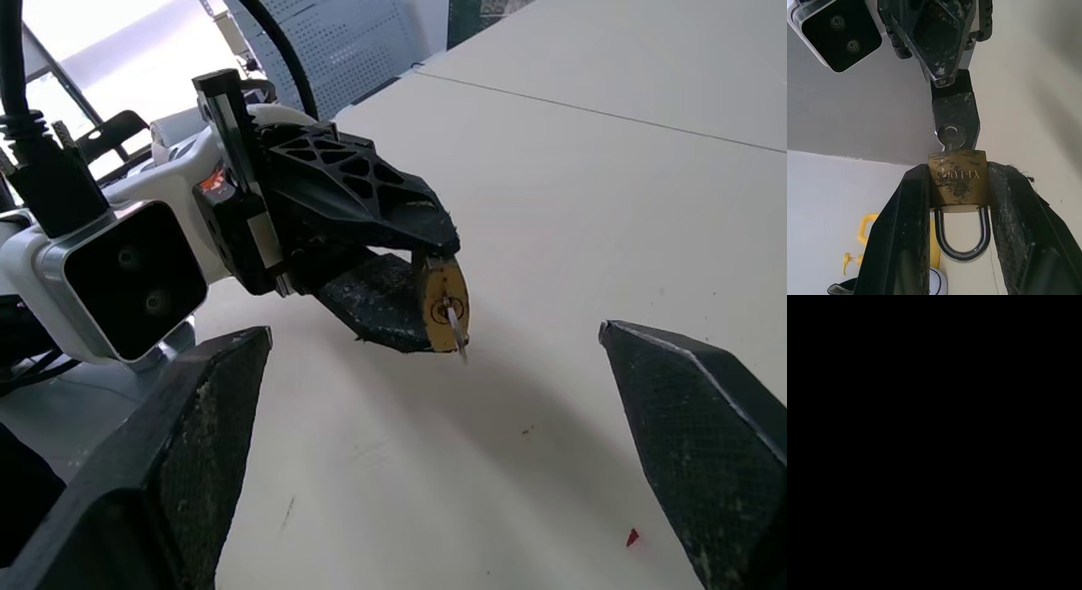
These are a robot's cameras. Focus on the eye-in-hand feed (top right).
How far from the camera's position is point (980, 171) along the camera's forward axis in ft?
0.301

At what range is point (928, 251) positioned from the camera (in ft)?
0.219

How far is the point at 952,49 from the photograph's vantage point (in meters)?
0.085

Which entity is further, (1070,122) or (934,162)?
(1070,122)

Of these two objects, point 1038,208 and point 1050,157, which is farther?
point 1050,157

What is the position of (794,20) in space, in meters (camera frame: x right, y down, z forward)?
(-0.074, -0.067, 0.127)

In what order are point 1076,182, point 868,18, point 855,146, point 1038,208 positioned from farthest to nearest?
point 855,146, point 1076,182, point 868,18, point 1038,208

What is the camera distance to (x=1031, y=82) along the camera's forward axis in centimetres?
27.3

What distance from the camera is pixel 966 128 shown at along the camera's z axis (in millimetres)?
115

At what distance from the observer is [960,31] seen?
8.3 centimetres

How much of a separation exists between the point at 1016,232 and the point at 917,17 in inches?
3.09

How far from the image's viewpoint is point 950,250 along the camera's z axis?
9.6cm

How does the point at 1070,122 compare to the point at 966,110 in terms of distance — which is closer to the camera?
the point at 966,110

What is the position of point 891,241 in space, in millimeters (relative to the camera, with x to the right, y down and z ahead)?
(-11, 24, 61)

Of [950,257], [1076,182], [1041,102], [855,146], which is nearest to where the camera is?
[950,257]

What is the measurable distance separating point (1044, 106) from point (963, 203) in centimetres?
19.7

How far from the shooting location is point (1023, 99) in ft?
0.946

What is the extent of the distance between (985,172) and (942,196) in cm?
1.9

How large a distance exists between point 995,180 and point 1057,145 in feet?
0.524

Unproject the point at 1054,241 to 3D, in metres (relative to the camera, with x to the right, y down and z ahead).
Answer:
(0.030, 0.023, 0.059)

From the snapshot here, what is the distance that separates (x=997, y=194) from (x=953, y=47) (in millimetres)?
54

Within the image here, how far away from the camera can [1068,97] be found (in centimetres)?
21.1
